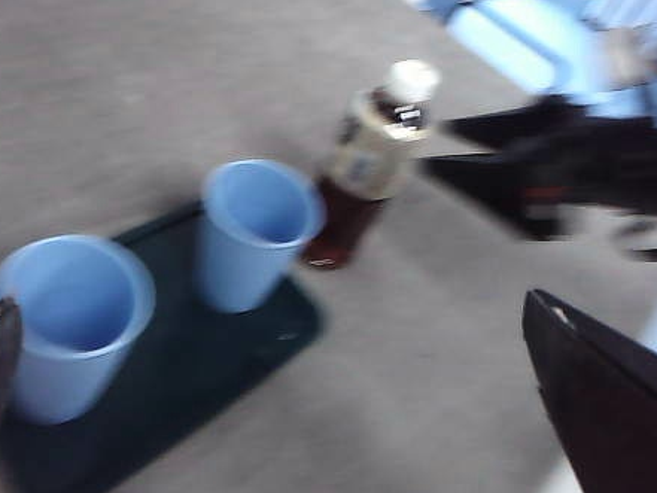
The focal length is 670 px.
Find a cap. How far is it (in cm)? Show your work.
Position in the image: (414, 79)
Edge pixels: (389, 71), (433, 93)
Apparent span = √((433 − 389)² + (93 − 71)²) = 49 px
Physical span ≈ 3.8 cm
Depth = focal length × physical span ÷ apparent span = 670 × 3.8 ÷ 49 = 52.0 cm
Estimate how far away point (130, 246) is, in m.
0.576
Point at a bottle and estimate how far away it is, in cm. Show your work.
Position in the image: (385, 131)
Edge pixels: (335, 150), (404, 179)
Apparent span = √((404 − 335)² + (179 − 150)²) = 75 px
Physical span ≈ 6.2 cm
Depth = focal length × physical span ÷ apparent span = 670 × 6.2 ÷ 75 = 55.4 cm
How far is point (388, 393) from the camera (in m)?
0.558
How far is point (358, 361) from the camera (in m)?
0.572
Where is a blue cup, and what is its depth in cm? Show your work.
Position in the image: (261, 206)
Edge pixels: (255, 308), (266, 159)
Apparent span = √((266 − 255)² + (308 − 159)²) = 149 px
Physical span ≈ 12.6 cm
Depth = focal length × physical span ÷ apparent span = 670 × 12.6 ÷ 149 = 56.7 cm
